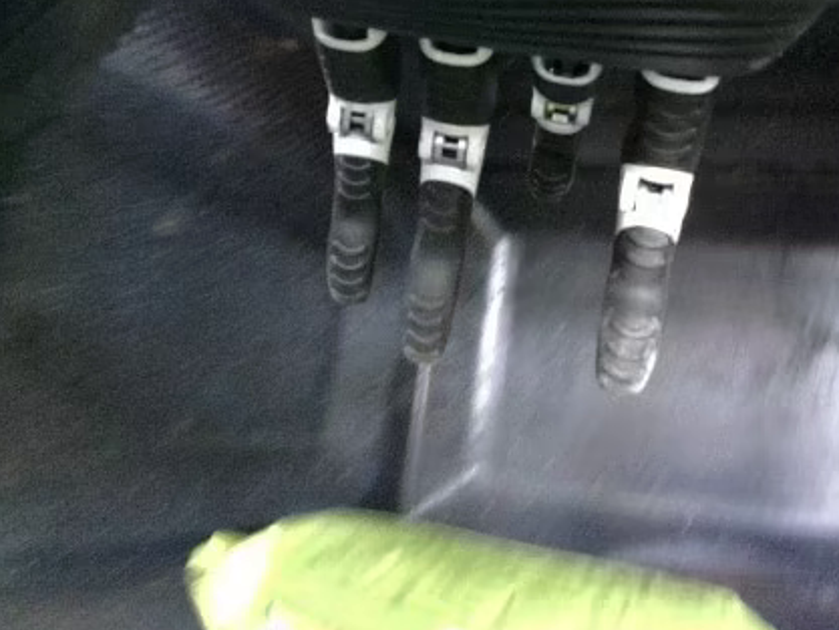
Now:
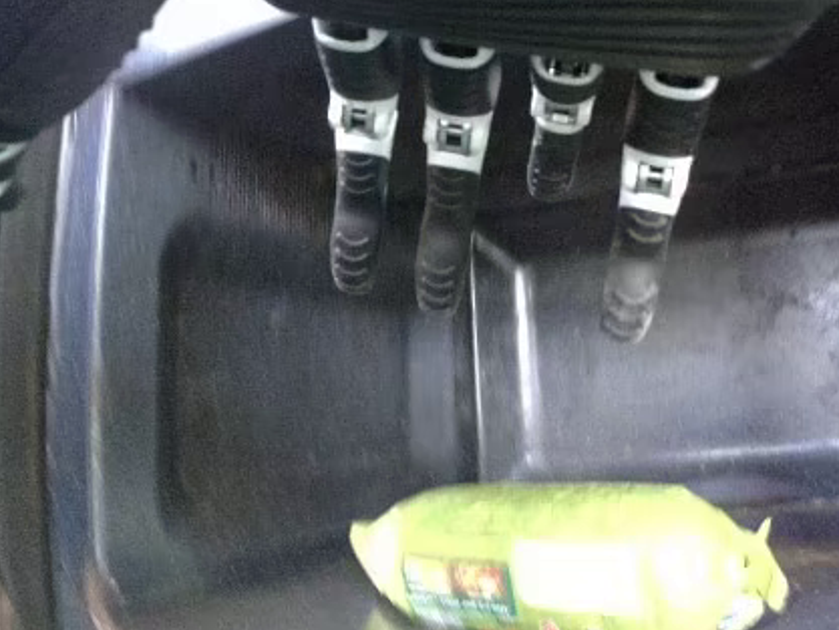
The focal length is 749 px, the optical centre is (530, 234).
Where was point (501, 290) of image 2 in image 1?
[478, 261]
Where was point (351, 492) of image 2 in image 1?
[229, 479]
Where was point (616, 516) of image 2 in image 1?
out of view
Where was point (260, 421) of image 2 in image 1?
[117, 362]
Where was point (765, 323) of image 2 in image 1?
[800, 360]
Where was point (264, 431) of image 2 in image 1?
[121, 377]
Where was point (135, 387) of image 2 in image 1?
out of view
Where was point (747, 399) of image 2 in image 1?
[759, 450]
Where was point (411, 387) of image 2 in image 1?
[342, 356]
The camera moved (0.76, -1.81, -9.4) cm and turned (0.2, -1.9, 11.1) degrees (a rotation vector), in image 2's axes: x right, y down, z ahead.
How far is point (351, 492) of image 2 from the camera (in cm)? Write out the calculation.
In image 1: (229, 479)
Lens distortion: too large to triangulate
Estimated depth: about 35.0 cm
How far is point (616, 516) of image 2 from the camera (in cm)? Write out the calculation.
In image 1: out of view, so can't triangulate
Estimated depth: about 21.7 cm
